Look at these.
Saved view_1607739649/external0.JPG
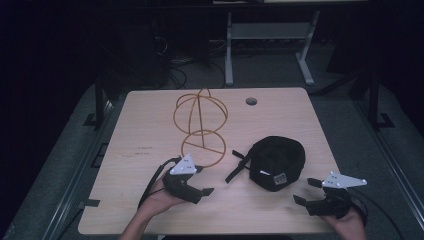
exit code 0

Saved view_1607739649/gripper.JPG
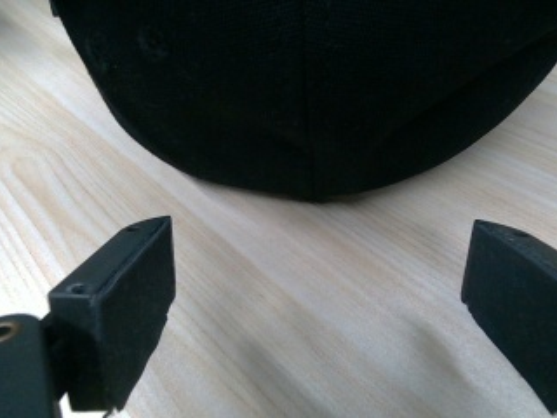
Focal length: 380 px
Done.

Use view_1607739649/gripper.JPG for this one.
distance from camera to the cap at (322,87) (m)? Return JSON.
{"value_m": 0.089}
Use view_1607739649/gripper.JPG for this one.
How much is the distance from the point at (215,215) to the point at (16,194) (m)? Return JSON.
{"value_m": 0.093}
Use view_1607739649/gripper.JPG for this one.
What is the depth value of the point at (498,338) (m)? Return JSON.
{"value_m": 0.081}
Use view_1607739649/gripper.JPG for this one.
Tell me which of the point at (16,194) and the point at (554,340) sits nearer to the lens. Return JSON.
{"value": "point at (554,340)"}
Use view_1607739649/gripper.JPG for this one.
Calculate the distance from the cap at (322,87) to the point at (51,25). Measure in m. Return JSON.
{"value_m": 0.257}
